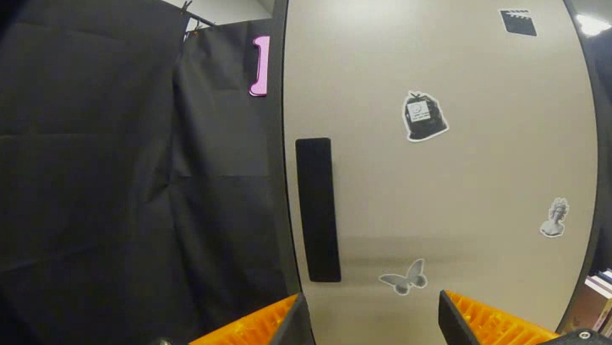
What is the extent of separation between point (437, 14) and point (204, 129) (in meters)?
1.097

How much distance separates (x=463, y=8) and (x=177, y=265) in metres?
1.380

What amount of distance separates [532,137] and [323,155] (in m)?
0.212

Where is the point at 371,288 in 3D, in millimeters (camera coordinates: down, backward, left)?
(142, -264, -63)

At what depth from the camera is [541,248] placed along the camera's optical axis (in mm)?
214

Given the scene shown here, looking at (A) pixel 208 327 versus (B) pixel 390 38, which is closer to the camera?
(B) pixel 390 38

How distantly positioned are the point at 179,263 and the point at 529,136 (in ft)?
4.419

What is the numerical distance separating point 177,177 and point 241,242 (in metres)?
0.434

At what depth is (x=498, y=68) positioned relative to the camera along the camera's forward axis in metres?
0.211

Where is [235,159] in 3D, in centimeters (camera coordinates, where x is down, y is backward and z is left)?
(-6.0, -110.0, 28.9)

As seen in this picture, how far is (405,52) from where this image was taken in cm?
23.4

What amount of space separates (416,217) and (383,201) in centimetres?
3.7

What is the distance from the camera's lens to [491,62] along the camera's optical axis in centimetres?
21.2

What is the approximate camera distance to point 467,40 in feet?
0.707

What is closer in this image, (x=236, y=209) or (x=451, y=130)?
(x=451, y=130)

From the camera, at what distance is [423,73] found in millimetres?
232

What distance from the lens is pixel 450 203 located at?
0.237 m

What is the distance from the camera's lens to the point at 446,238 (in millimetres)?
242

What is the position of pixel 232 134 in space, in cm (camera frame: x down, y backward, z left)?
(-17.7, -112.6, 31.5)

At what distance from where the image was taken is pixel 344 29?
24.6 cm
